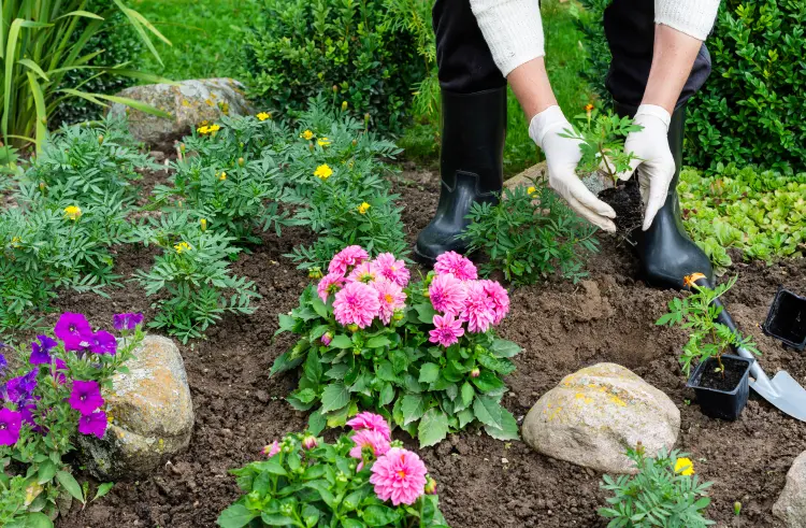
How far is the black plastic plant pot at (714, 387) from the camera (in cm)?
240.0
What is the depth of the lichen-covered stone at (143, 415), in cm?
220.9
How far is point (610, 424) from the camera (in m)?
2.25
